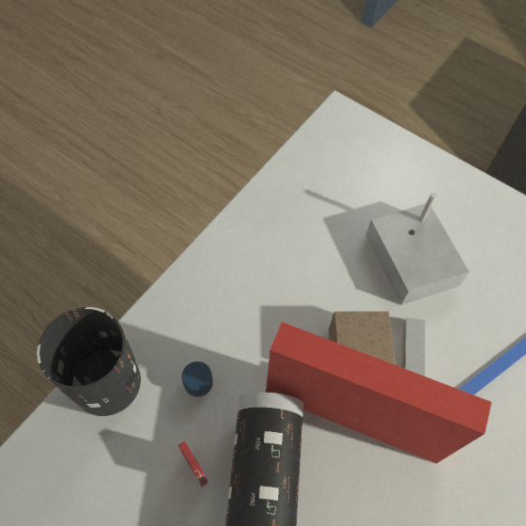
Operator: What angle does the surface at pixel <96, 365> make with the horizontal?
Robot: 0°
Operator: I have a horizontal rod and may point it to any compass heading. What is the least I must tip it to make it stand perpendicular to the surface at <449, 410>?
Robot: 90°
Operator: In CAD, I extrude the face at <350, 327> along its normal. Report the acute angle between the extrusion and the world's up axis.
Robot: 0°
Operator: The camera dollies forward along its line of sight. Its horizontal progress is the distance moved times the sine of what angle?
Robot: 28°
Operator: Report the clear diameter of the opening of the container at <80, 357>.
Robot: 7.7 cm
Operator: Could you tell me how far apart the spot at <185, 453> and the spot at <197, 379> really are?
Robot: 8.7 cm
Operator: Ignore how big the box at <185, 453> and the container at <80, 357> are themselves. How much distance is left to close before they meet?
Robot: 8.0 cm
